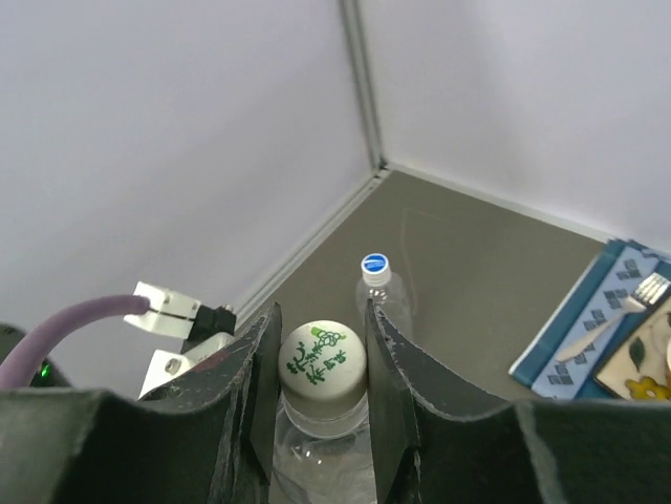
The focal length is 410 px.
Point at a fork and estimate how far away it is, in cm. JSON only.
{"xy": [651, 289], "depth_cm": 57.5}
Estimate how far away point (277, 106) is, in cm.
68.0
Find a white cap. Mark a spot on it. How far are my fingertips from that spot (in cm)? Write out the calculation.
Where the fingertips would meet: pixel (325, 311), depth ≈ 14.9 cm
White cap: pixel (322, 356), depth ≈ 12.9 cm
Ahead = object depth - fingertip depth = 12.9 - 14.9 = -2.0 cm
Right of the fingertips ≈ 0.0 cm
Down from the fingertips ≈ 1.1 cm
Distance = √(ahead² + right² + down²) = √((-2.0)² + 0.0² + 1.1²) = 2.3 cm
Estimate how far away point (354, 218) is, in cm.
81.6
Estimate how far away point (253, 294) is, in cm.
80.1
